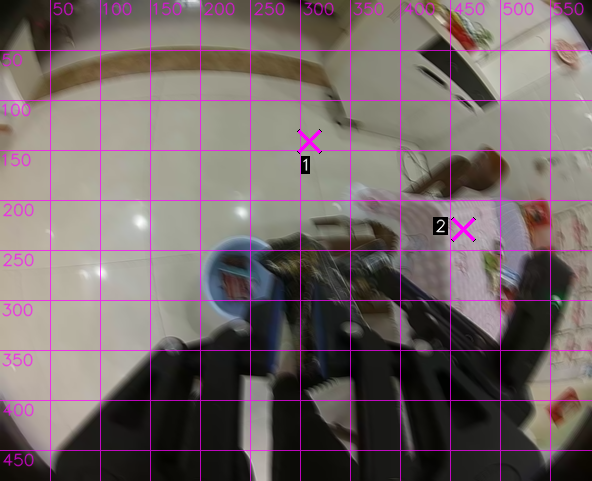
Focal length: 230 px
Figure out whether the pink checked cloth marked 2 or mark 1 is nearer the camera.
pink checked cloth marked 2
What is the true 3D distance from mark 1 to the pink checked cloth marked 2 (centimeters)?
96.9
